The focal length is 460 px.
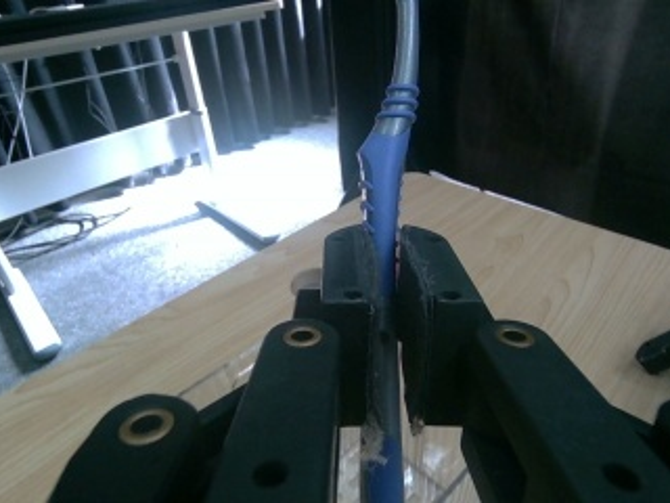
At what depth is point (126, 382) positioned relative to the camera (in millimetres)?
336

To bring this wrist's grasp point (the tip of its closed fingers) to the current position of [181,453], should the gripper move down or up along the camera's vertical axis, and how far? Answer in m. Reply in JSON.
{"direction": "down", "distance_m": 0.016}

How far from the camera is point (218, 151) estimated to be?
7.698 ft

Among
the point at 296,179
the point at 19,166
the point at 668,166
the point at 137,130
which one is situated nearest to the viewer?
the point at 668,166

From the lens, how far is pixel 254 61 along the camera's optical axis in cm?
228.1

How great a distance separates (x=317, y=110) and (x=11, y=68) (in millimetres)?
1510

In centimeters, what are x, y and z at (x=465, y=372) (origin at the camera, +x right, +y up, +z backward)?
(2.2, -2.1, -7.7)

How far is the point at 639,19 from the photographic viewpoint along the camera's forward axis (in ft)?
3.441

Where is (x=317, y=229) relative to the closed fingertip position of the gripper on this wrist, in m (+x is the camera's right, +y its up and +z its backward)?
(-0.030, 0.032, -0.390)

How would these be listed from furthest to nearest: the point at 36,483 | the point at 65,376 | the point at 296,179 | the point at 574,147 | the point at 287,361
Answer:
the point at 296,179, the point at 574,147, the point at 65,376, the point at 36,483, the point at 287,361

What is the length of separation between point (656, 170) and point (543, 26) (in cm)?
47.9

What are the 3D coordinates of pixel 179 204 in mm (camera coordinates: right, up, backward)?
(-666, 201, -1948)

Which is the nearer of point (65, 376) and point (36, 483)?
point (36, 483)

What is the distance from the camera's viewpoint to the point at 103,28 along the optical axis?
0.929 meters

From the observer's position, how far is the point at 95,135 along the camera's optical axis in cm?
179.1

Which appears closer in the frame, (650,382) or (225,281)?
(650,382)

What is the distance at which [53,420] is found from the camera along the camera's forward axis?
1.024 ft

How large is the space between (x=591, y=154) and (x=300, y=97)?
1.685 meters

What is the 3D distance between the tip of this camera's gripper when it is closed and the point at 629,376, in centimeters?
28.7

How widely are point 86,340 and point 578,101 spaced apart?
1514mm

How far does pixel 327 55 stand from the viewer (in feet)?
8.357

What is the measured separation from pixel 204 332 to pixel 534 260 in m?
0.307

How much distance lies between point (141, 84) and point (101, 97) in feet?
0.562

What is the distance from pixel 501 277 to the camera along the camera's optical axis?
409mm

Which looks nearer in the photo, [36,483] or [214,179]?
[36,483]

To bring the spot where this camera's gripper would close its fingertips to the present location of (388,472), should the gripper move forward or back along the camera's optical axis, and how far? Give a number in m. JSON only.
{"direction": "back", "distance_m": 0.026}

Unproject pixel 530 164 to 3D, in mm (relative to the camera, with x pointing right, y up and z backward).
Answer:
(605, 268, -1394)
